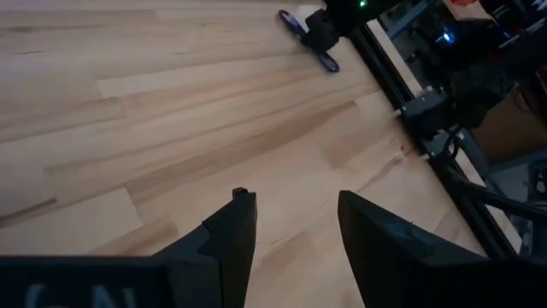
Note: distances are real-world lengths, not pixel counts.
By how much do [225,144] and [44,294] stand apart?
31.2cm

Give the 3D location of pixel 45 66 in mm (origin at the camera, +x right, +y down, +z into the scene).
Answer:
(-227, -89, 270)

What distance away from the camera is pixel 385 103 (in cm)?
59.5

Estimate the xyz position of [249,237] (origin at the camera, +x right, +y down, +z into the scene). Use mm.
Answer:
(-9, 26, 90)

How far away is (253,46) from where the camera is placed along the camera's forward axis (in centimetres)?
44.5

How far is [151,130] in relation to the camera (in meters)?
0.301

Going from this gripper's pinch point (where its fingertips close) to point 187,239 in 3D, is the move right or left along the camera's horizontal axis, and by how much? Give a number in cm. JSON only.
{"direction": "left", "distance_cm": 3.1}

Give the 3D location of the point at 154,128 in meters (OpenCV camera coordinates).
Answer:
(-0.133, -0.031, 0.304)

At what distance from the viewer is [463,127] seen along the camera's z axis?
0.531 meters

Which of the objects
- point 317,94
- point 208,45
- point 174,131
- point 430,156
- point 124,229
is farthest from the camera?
point 430,156

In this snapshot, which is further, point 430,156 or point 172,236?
point 430,156

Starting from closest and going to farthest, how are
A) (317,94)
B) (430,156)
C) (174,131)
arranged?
(174,131), (317,94), (430,156)

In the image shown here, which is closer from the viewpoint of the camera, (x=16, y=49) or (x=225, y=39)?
(x=16, y=49)

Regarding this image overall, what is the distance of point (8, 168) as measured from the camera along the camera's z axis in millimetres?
224

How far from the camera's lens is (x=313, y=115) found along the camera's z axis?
17.83 inches

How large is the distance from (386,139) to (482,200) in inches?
9.04

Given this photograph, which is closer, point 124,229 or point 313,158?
point 124,229

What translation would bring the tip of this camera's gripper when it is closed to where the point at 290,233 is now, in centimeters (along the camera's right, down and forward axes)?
(0.8, 7.5, 23.2)

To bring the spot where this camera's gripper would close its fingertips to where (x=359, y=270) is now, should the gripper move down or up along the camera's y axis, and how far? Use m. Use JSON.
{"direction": "down", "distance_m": 0.018}

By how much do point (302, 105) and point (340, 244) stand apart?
21.9cm

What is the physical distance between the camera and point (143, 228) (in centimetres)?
25.9

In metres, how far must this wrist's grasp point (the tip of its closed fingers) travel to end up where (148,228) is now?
0.206

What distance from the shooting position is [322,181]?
405 millimetres

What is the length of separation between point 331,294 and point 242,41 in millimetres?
384

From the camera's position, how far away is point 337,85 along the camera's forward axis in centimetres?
52.5

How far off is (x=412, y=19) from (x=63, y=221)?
252.5 centimetres

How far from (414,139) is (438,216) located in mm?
164
